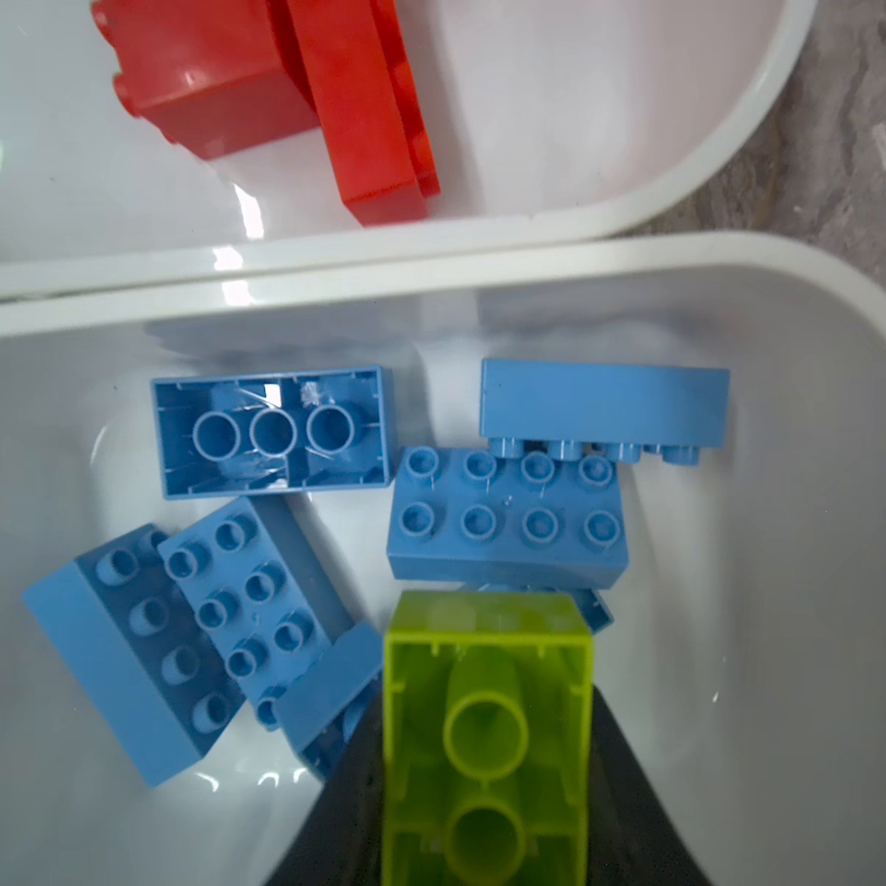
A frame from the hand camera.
**Question:** For the shortest reach from an image edge to the blue brick seen at [111, 610], should the arm enter from the left or right edge?
**Answer:** left

**Question:** If the image were mirrored left to right before planning, on which side, left or right, would the blue brick seen at [111, 610] appear?
**Answer:** right

**Question:** Of the blue brick seen at [111, 610] and the lime green plastic brick seen at [485, 656], is the lime green plastic brick seen at [485, 656] the one that isn't nearer the camera?
**Answer:** no

**Question:** Does the blue brick seen at [111, 610] fail to be nearer the camera than the lime green plastic brick seen at [485, 656]?
**Answer:** yes

